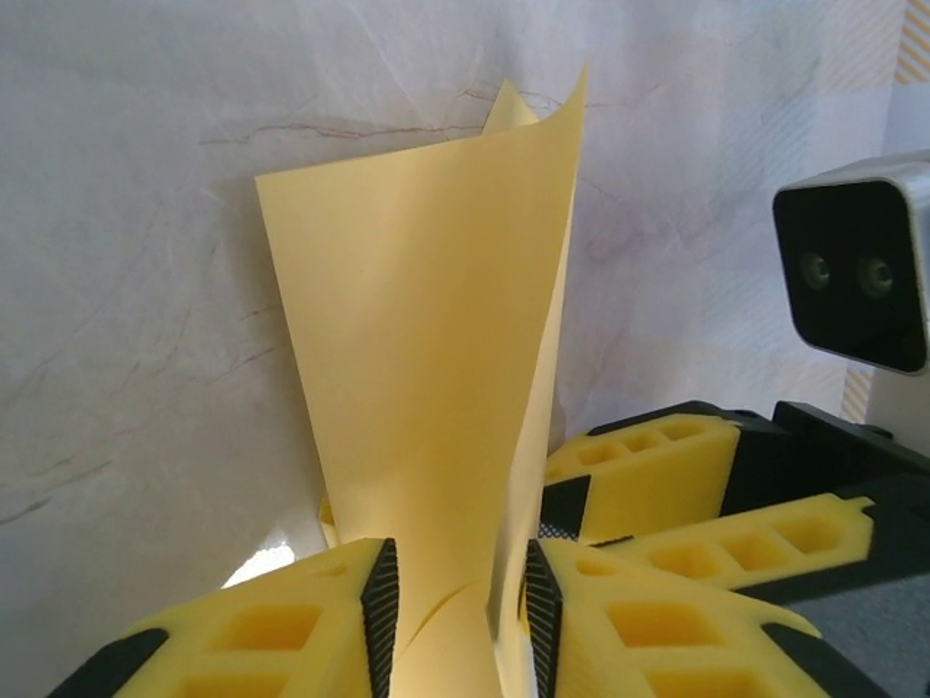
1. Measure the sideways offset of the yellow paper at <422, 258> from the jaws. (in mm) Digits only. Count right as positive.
-7
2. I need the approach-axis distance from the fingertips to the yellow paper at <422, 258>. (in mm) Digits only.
36
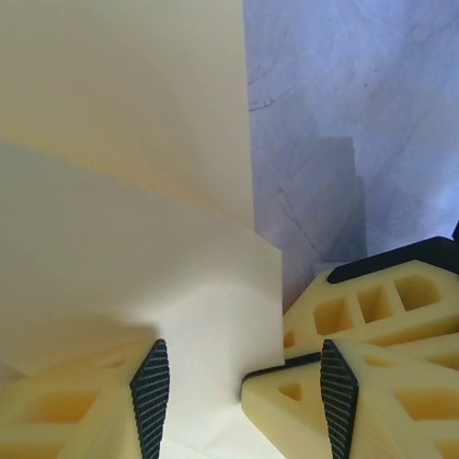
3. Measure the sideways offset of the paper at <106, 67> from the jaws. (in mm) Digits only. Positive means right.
-21
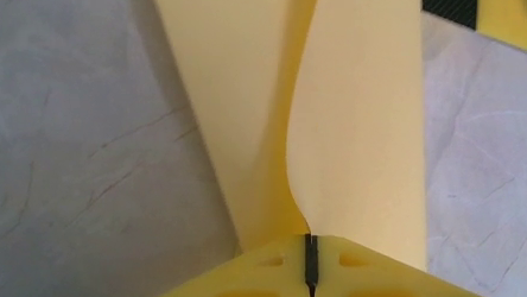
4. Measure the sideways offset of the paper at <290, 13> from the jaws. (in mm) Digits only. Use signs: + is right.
-4
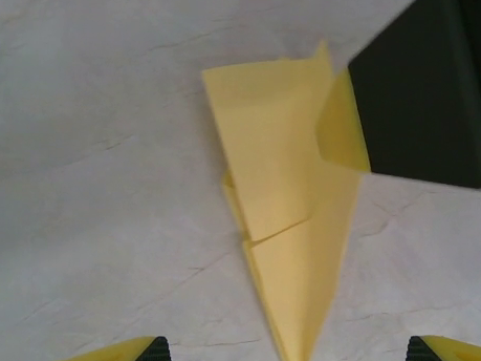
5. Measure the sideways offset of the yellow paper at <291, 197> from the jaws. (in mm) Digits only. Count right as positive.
4
